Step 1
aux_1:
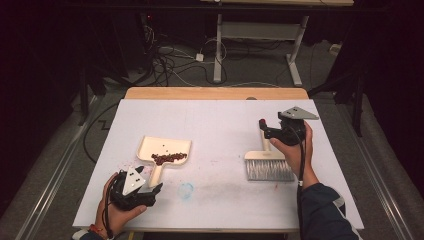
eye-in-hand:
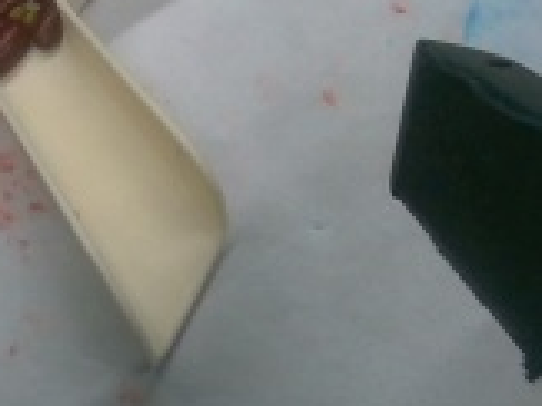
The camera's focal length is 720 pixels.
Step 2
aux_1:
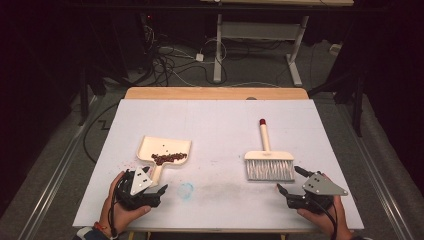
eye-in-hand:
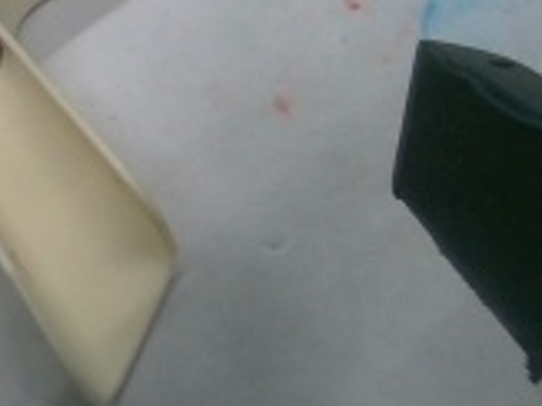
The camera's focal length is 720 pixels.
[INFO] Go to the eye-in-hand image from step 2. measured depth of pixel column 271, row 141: 15 cm
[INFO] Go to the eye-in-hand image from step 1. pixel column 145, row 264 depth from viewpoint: 15 cm
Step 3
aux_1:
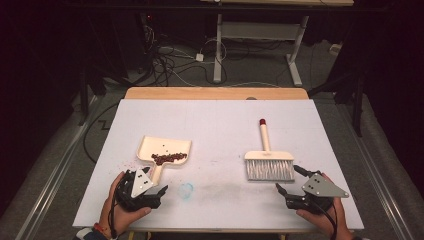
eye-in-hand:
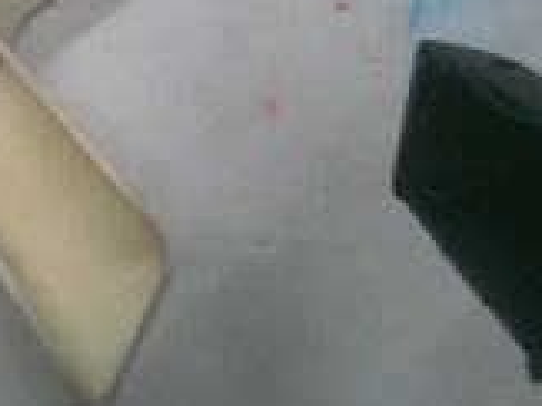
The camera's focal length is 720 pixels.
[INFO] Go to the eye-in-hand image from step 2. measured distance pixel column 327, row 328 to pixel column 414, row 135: 4 cm
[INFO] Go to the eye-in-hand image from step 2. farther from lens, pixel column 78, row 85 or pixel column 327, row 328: pixel column 78, row 85
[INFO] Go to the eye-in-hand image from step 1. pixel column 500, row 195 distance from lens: 9 cm
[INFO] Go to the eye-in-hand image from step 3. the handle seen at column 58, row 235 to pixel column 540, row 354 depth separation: 5 cm
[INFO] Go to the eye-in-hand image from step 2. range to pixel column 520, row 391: 13 cm
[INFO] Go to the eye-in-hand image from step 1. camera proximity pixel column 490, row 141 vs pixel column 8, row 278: pixel column 490, row 141
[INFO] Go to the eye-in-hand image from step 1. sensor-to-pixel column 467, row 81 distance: 10 cm
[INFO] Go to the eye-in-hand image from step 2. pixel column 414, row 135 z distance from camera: 11 cm
